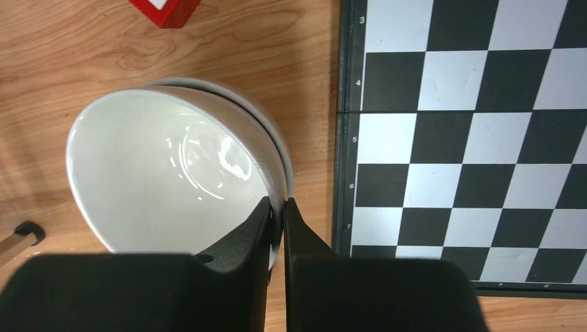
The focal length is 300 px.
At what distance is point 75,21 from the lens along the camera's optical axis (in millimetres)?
199

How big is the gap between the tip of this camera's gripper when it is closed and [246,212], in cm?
5.5

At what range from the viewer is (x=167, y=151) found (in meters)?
0.19

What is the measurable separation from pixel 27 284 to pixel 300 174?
0.21m

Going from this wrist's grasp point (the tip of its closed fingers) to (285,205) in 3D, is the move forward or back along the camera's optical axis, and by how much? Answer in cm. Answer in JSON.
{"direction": "back", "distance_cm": 1.8}

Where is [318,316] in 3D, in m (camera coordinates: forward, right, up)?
(0.030, 0.003, -0.015)

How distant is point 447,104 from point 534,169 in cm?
8.0

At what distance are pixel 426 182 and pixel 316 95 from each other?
99mm

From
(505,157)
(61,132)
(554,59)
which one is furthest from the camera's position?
(61,132)

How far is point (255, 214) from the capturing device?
11.7 cm

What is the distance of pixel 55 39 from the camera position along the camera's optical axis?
8.04 inches

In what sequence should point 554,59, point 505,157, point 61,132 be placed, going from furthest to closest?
point 61,132
point 505,157
point 554,59

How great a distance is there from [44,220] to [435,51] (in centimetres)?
34.6

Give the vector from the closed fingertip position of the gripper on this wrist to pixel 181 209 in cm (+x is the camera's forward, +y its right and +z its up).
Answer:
(4.5, -6.5, -1.0)

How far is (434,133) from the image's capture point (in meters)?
0.20

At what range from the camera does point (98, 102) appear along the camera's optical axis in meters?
0.13

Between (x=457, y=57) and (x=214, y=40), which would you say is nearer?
(x=457, y=57)

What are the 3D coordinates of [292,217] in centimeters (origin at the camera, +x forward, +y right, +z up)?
(11.2, 0.1, -2.0)

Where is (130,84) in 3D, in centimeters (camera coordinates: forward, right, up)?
(21.4, -11.6, 5.8)

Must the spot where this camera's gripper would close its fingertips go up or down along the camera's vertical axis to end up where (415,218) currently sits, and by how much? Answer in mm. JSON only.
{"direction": "down", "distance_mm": 22}

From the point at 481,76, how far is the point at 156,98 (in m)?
0.19

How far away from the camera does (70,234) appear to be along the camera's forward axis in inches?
10.80

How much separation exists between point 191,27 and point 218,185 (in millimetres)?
107

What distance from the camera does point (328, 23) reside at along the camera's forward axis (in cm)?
19.1

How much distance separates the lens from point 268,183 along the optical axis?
0.12m

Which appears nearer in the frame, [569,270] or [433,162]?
[433,162]
